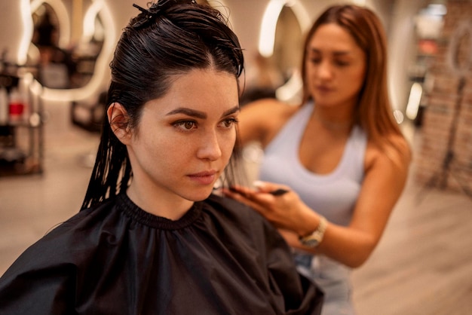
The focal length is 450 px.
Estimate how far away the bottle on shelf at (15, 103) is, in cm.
324.8
